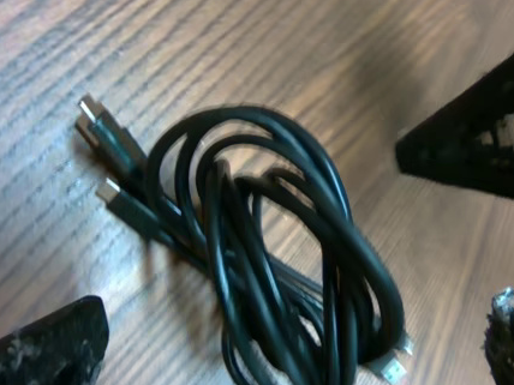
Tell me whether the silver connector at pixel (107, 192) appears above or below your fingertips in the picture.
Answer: The silver connector at pixel (107, 192) appears above the fingertips in the picture.
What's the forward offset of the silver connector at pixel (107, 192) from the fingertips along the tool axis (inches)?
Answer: About 2.7 in.
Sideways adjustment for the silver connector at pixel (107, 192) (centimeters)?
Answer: About 7.8 cm to the left.
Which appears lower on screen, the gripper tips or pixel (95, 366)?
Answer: In the 2D image, pixel (95, 366) appears lower than the gripper tips.
